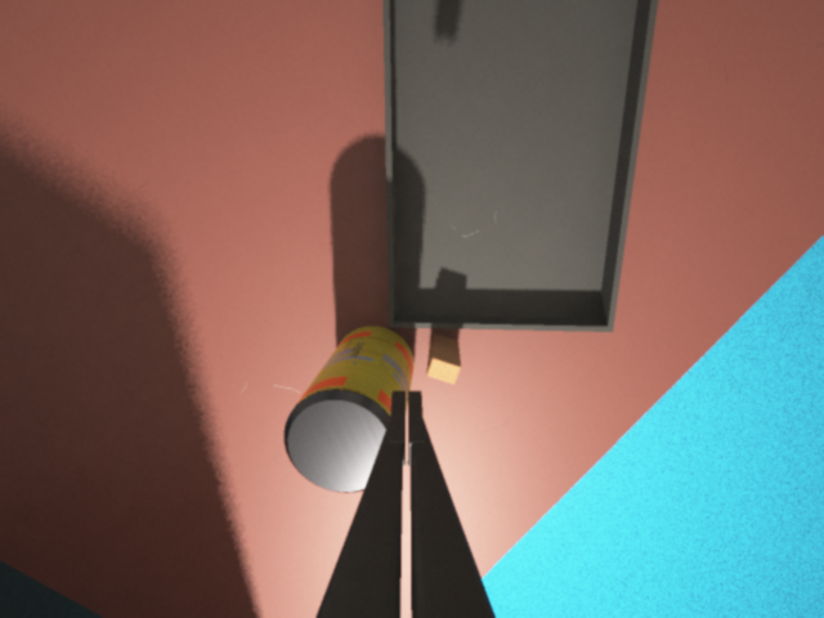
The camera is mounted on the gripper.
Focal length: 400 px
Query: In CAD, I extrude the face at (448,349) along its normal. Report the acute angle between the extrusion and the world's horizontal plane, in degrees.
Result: 0°.
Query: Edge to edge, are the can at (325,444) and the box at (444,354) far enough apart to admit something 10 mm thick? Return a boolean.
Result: True
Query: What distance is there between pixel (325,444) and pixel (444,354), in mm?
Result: 107 mm.
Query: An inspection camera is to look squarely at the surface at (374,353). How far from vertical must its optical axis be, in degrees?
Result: 90°.
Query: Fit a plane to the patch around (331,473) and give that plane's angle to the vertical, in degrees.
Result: 90°.
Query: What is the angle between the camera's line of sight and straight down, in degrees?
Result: 16°.
